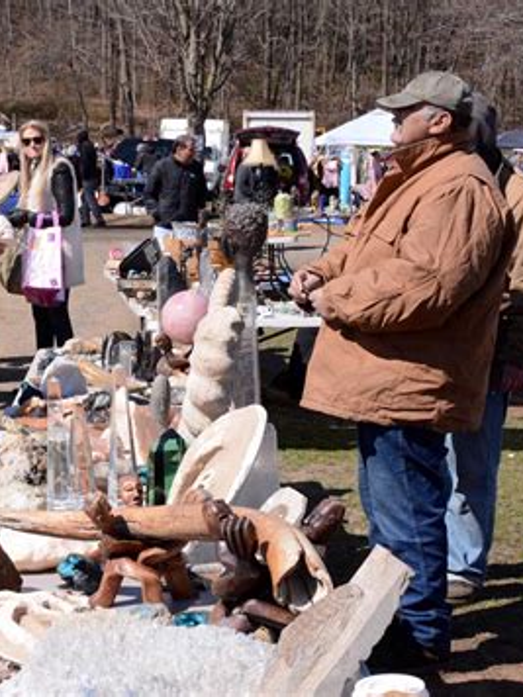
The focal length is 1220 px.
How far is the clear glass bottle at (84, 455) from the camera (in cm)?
360.5
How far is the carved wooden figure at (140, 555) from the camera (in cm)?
280.5
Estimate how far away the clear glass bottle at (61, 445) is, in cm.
358.8
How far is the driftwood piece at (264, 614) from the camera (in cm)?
252.9
